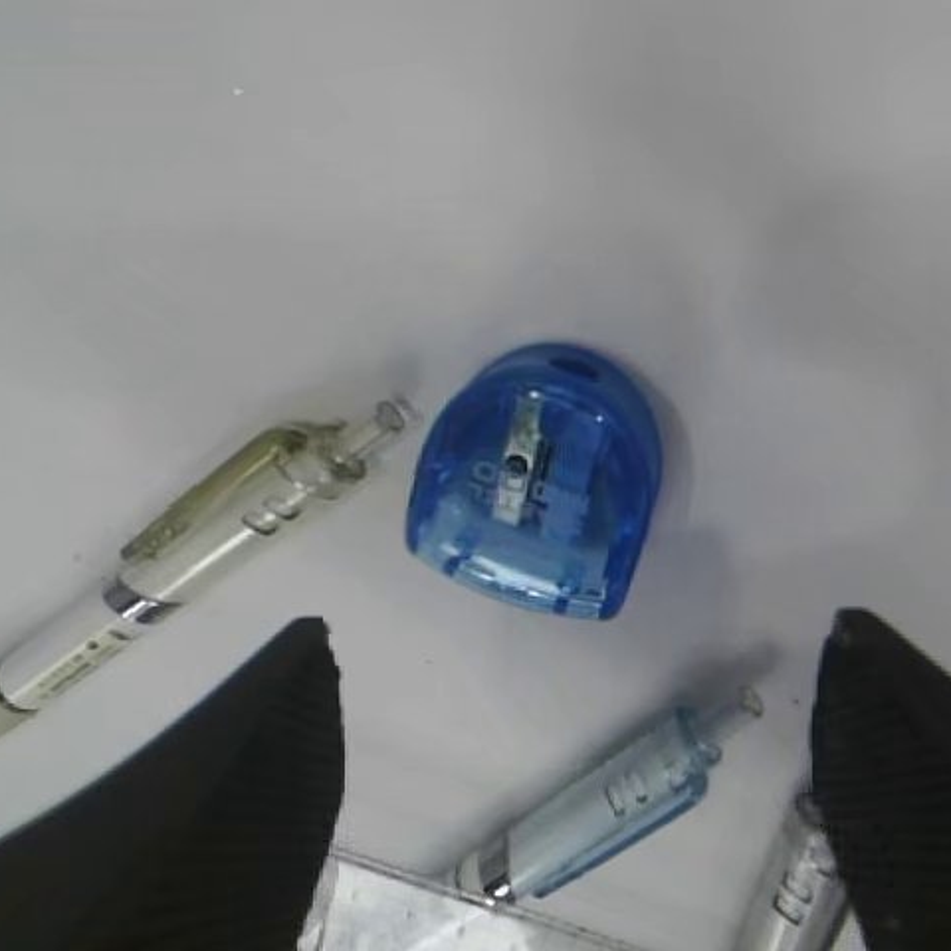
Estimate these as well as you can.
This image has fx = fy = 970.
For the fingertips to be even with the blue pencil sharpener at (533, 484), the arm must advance 32 millimeters.
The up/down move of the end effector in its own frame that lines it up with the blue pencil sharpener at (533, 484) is 6 millimeters up.
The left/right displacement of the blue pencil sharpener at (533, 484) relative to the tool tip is 5 millimeters left.
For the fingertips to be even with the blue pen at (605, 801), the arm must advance 28 millimeters.
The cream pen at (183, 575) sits 83 millimeters from the gripper's fingertips.
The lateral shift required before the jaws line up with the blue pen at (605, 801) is 6 millimeters right.
